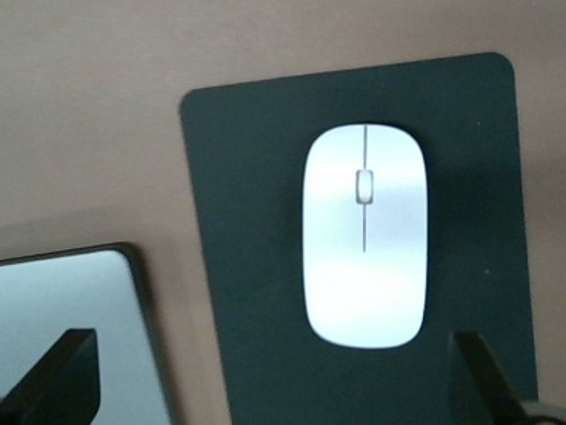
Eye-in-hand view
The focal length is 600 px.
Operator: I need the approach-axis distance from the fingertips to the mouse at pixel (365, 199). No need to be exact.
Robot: ~12 cm
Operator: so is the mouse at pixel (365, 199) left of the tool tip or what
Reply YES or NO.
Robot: NO
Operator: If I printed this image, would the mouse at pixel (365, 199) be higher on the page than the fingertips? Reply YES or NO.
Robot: YES
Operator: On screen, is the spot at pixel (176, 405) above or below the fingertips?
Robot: below
